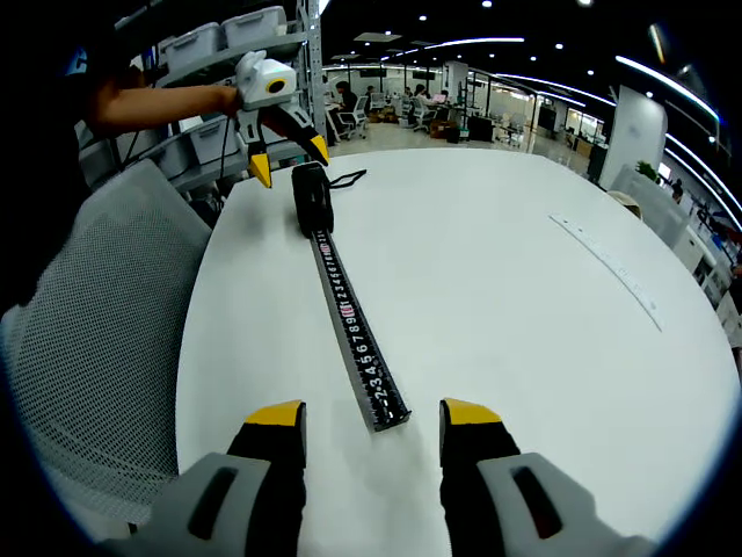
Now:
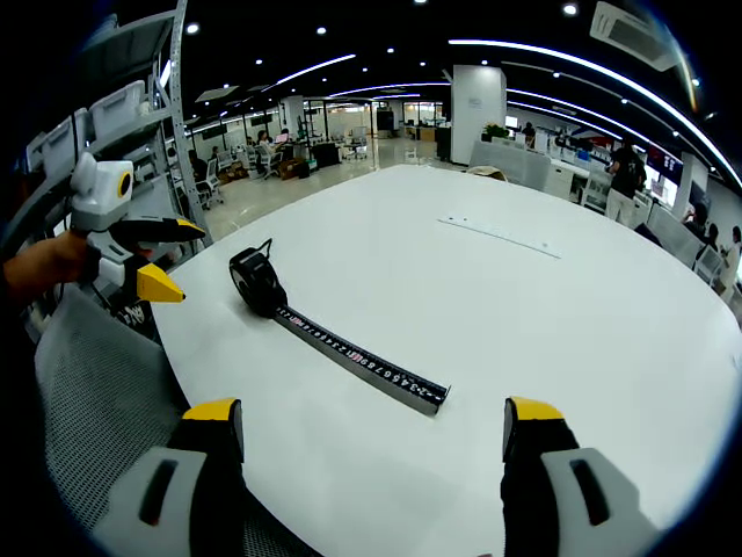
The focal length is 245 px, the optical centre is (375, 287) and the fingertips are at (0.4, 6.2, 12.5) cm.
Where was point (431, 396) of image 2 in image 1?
[386, 408]
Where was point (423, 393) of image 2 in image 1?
[379, 398]
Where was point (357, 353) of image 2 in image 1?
[352, 308]
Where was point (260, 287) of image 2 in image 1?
[305, 200]
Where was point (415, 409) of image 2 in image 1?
[361, 412]
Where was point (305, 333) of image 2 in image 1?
[322, 263]
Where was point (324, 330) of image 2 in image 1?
[342, 269]
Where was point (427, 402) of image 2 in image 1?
[374, 410]
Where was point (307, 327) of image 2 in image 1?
[329, 259]
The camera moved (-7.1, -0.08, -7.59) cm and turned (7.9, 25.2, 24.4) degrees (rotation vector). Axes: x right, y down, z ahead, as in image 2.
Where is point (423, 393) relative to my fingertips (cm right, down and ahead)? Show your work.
Same point in image 1: (379, 398)
Lens distortion: small
Corrected for the turn = (379, 398) rotated by (-7.9, -25.2, -24.4) degrees = (326, 459)
Disparity in x = 326 - 423 = -97 px
Pixels from centre = 326 - 375 = -49 px
Depth = (focal length * move right - pixels from centre * move ahead) / disparity = (245 * (-7.1) - (-49) * (-7.59)) / (-97) = (-1739.5 - 371.91) / (-97) = -2111.41 / (-97) = 21.8 cm
Right of the camera ~ 4.6 cm
Down from the camera ~ 10.3 cm
From the fingertips = (right, down, depth) - fingertips = (4.6, 10.3, 21.8) - (0.4, 6.2, 12.5) = (4.2, 4.1, 9.3) cm
Between the fingers? no
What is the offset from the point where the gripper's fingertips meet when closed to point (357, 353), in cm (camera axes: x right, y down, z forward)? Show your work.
Same point in image 1: (352, 308)
Lens distortion: small
Corrected for the turn = (352, 308) rotated by (-7.9, -25.2, -24.4) degrees = (253, 382)
Disparity in x = 253 - 357 = -104 px
Pixels from centre = 253 - 375 = -122 px
Depth = (focal length * move right - pixels from centre * move ahead) / disparity = (245 * (-7.1) - (-122) * (-7.59)) / (-104) = (-1739.5 - 925.98) / (-104) = -2665.48 / (-104) = 25.6 cm
Right of the camera ~ -1.9 cm
Down from the camera ~ 7.1 cm
From the fingertips = (right, down, depth) - fingertips = (-1.9, 7.1, 25.6) - (0.4, 6.2, 12.5) = (-2.3, 0.9, 13.1) cm
Between the fingers? no
